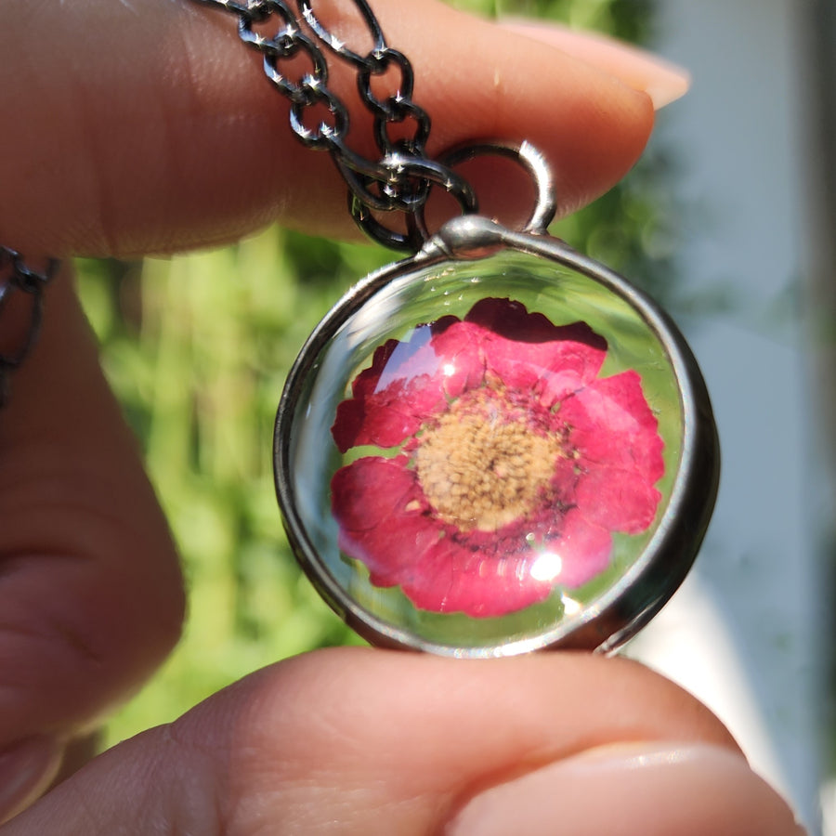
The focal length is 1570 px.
<question>Tell me if the pink flower at column 492, row 461 is wider than 2 inches. Yes or no?</question>
<answer>no</answer>
<question>How wide is the silver metal frame, so I know how far to open the claw? Answer in inches.</question>
<answer>1.0 inches</answer>
<question>Is the pendant at column 497, row 450 small enough across to fit a 0.5 inches opening? Yes or no?</question>
<answer>no</answer>
<question>Estimate the true distance between the flower petal at column 615, row 452 and the pendant at column 497, row 450. Answer in inches.</question>
<answer>0.3 inches</answer>
